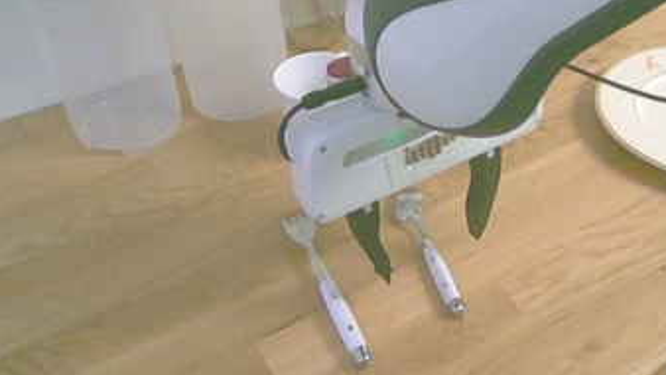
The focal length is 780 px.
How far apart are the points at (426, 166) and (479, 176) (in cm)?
6.3
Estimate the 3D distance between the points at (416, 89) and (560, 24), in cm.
7.8
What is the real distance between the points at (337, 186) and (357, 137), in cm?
4.0
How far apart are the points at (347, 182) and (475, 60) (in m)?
0.22
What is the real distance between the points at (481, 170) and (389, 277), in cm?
11.4
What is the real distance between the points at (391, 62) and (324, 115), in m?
0.16
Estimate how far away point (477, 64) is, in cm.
35.3
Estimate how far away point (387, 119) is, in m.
0.53
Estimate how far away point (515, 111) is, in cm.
37.0
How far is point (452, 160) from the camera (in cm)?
58.4
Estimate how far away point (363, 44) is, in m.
0.50
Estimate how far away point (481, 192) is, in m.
0.63
